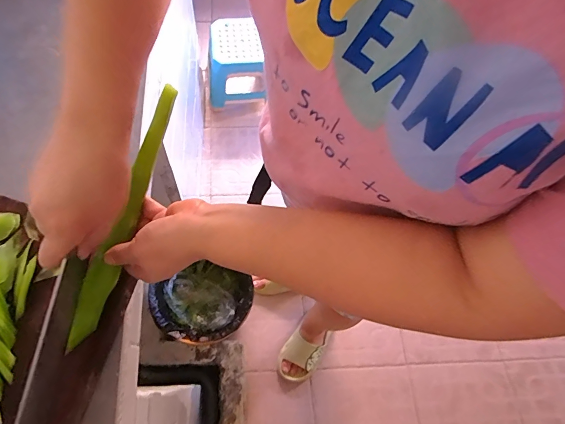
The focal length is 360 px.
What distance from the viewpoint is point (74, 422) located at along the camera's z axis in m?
0.328

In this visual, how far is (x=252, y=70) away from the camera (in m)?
1.267

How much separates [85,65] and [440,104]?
0.250 m

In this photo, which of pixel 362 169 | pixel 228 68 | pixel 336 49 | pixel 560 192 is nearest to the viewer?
pixel 560 192

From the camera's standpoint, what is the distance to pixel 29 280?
1.166 ft

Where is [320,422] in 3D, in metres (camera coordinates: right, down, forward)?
(0.104, 0.598, 1.046)

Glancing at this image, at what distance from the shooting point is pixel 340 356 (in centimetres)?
110.0

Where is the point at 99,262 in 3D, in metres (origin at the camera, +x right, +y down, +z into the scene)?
(-0.181, 0.050, 0.343)

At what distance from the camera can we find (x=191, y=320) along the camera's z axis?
0.957 metres

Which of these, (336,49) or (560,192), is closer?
(560,192)

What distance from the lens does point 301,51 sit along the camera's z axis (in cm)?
23.2

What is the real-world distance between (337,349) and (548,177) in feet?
3.322

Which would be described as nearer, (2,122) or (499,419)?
(2,122)

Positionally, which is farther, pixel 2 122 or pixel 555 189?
pixel 2 122

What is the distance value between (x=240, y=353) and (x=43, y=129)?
0.752 meters

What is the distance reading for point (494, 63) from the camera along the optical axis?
0.165 meters

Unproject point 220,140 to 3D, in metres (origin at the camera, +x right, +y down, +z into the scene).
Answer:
(-0.236, -0.267, 1.341)

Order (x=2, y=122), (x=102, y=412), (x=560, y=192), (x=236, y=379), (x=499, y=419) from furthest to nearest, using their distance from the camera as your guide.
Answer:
(x=499, y=419)
(x=236, y=379)
(x=2, y=122)
(x=102, y=412)
(x=560, y=192)

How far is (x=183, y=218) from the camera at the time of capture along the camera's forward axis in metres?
0.305

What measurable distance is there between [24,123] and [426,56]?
51.3cm

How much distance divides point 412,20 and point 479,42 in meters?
0.035

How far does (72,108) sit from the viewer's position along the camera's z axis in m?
0.268

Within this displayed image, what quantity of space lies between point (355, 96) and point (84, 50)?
20.5 centimetres
